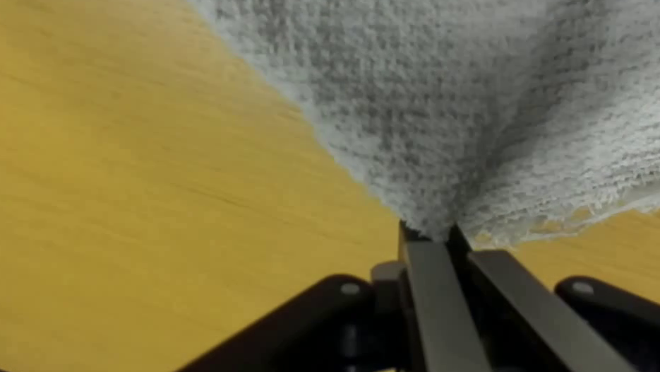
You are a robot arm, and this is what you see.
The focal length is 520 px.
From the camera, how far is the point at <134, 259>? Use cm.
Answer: I'd say 30.3 cm.
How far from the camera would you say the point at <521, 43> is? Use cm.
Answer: It's 14.8 cm away.
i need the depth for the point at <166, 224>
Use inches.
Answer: 10.7 in from the camera.
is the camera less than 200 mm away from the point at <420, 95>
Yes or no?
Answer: Yes.
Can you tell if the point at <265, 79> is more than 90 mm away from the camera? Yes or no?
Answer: Yes.
